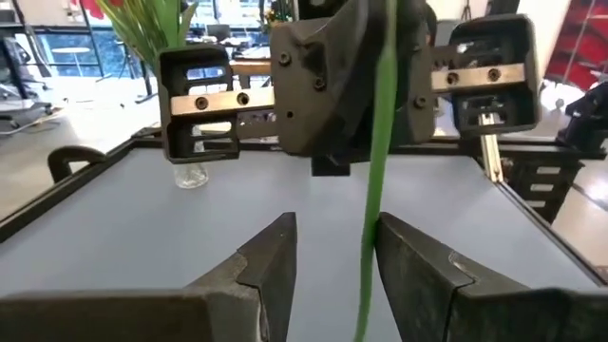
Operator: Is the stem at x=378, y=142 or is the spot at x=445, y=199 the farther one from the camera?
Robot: the spot at x=445, y=199
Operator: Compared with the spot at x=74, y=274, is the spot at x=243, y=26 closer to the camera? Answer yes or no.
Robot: no
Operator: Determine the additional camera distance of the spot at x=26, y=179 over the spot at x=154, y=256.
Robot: around 1948 millimetres
